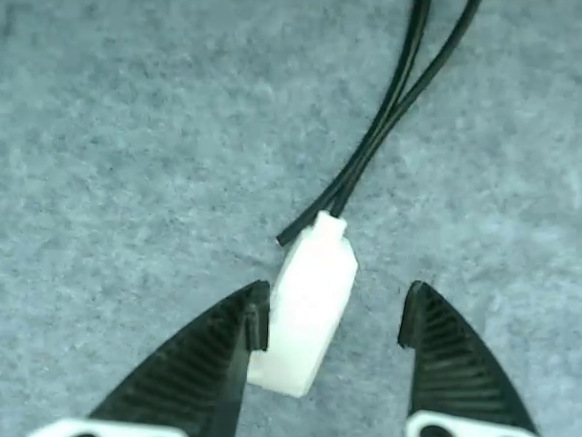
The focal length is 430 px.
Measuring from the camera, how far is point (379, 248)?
5.88 inches

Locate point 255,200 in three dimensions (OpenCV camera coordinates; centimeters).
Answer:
(-1.3, -0.6, 15.2)

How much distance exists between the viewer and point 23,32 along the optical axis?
15.2 centimetres

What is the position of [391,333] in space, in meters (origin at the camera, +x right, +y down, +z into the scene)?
(0.037, 0.042, 0.157)

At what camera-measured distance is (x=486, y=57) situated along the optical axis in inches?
5.13

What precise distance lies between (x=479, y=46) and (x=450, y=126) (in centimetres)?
2.5

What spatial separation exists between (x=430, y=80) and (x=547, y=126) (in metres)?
0.04

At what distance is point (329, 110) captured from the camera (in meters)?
0.14

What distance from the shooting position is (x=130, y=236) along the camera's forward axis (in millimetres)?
163

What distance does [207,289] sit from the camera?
16.3cm

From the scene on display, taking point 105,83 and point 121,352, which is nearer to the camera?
point 105,83

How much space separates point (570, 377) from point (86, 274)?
0.18 meters

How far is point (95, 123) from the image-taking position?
155 mm

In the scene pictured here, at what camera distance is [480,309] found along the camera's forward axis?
0.490 feet

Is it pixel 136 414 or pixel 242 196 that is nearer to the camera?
pixel 136 414

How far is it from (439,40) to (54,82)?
131 millimetres

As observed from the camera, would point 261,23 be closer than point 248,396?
Yes

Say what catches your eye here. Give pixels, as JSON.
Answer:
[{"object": "white block", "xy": [307, 293]}]
